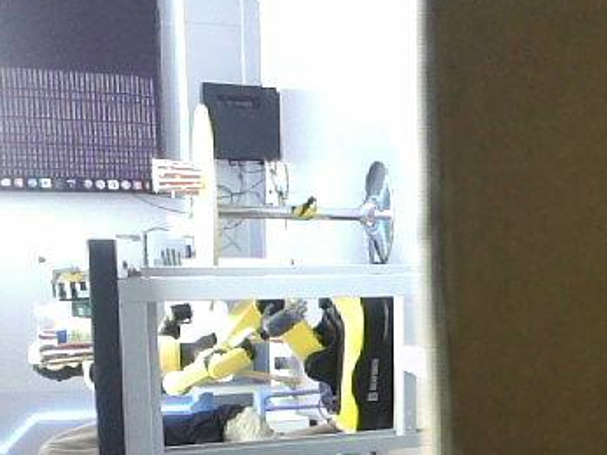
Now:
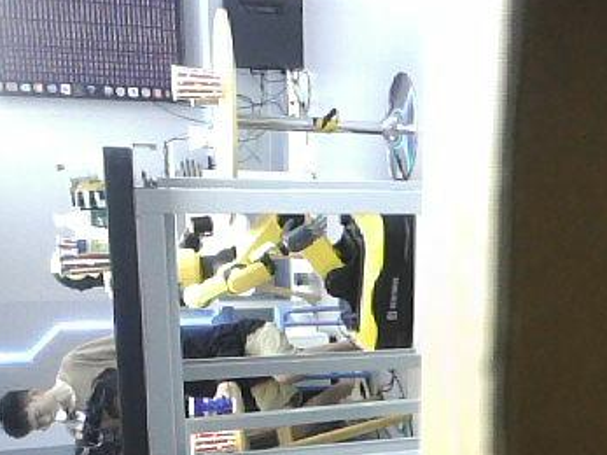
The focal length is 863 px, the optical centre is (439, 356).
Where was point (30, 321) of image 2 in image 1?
[6, 412]
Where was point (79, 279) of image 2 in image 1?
[58, 369]
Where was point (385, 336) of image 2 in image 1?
[366, 418]
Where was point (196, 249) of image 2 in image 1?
[176, 336]
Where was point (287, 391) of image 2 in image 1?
out of view
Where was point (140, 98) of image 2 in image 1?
[120, 191]
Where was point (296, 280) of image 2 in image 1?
[276, 365]
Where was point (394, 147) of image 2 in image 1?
[372, 232]
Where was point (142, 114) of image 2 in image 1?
[122, 206]
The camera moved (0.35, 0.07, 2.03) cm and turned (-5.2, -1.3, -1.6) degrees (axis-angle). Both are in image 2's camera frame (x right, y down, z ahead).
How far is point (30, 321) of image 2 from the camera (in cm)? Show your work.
In image 1: (6, 412)
Lens distortion: small
Without the rotation = (6, 412) rotated by (5.2, 1.3, 1.6) degrees = (30, 322)
Parallax in y = 322 - 321 = 1 px, too small to triangulate
Depth by eye ≈ 553.7 cm
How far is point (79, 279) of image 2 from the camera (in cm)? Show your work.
In image 1: (58, 369)
Lens distortion: small
Without the rotation = (58, 369) rotated by (5.2, 1.3, 1.6) degrees = (81, 280)
Parallax in x = 81 - 79 = 2 px, too small to triangulate
Depth by eye ≈ 345.2 cm
